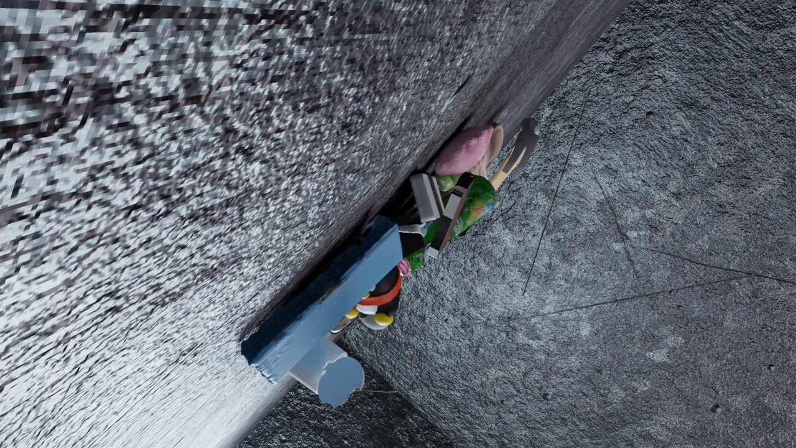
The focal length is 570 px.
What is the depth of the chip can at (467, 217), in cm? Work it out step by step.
Edges: (491, 183), (401, 274)
Physical size across the line of sight: about 22.2 cm
Size in the image = sqrt((491 - 401)^2 + (274 - 183)^2) = 128 px
Depth = focal length * physical size / size in the image = 570 * 22.2 / 128 = 98.9 cm
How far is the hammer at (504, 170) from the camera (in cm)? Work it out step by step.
Edges: (530, 118), (457, 234)
Physical size across the line of sight: about 29.3 cm
Size in the image = sqrt((530 - 457)^2 + (234 - 118)^2) = 137 px
Depth = focal length * physical size / size in the image = 570 * 29.3 / 137 = 121.9 cm
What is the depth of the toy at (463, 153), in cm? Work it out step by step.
Edges: (439, 175), (490, 125)
Physical size across the line of sight: about 10.3 cm
Size in the image = sqrt((490 - 439)^2 + (175 - 125)^2) = 71 px
Depth = focal length * physical size / size in the image = 570 * 10.3 / 71 = 82.7 cm
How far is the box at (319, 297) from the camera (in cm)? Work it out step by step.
Edges: (254, 367), (398, 227)
Physical size across the line of sight: about 25.2 cm
Size in the image = sqrt((398 - 254)^2 + (367 - 227)^2) = 201 px
Depth = focal length * physical size / size in the image = 570 * 25.2 / 201 = 71.5 cm
